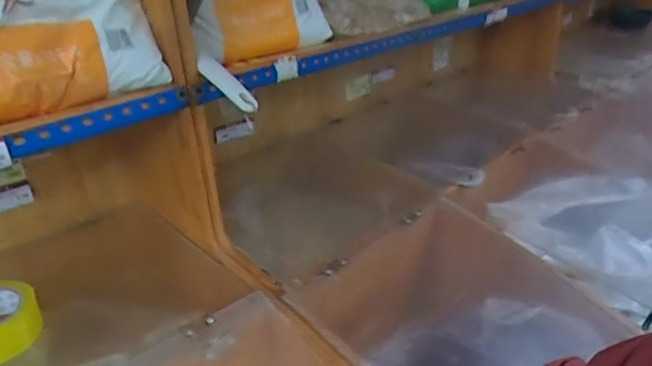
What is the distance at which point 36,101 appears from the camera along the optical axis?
0.570 metres

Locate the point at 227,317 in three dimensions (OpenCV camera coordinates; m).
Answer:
(-0.130, 0.177, 0.664)

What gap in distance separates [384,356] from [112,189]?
1.932 feet

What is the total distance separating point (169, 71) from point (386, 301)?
0.475m

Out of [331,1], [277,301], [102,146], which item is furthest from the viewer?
[331,1]

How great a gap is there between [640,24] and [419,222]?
6.160 feet

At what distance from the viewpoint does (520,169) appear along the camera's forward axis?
44.93 inches

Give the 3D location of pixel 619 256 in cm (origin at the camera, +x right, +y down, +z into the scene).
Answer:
(50.1, 12.6, 85.9)

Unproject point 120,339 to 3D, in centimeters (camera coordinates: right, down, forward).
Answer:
(-35.1, 26.7, 85.7)

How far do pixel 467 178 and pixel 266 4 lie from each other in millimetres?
516

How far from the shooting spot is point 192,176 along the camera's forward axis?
76.9cm

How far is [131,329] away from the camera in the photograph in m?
0.857

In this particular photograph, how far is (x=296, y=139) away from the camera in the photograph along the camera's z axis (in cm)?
114.2

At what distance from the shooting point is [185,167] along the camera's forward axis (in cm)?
77.4

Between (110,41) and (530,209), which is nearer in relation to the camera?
(110,41)

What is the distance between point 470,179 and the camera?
40.16 inches

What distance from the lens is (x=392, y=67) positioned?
1.280 m

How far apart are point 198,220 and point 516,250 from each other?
54.7 cm

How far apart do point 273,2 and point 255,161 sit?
0.410m

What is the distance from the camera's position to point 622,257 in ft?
2.822

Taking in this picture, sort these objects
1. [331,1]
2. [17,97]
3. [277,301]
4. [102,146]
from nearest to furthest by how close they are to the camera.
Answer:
[17,97], [277,301], [102,146], [331,1]

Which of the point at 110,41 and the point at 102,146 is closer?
the point at 110,41

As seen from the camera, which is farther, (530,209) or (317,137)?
(317,137)
